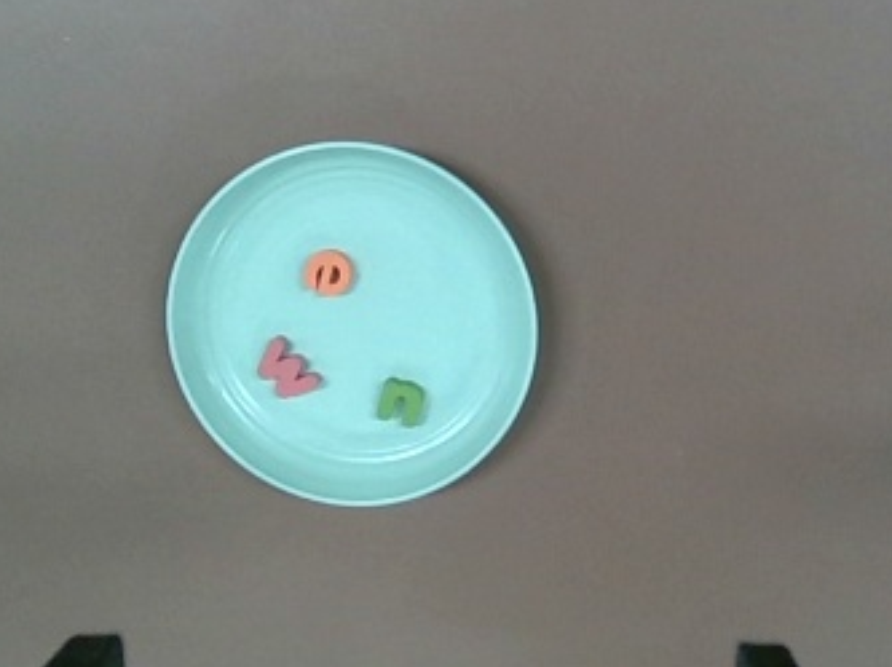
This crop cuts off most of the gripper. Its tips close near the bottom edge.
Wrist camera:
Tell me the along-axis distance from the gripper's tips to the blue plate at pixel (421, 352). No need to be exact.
40cm
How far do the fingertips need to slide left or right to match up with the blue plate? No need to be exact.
3cm to the left
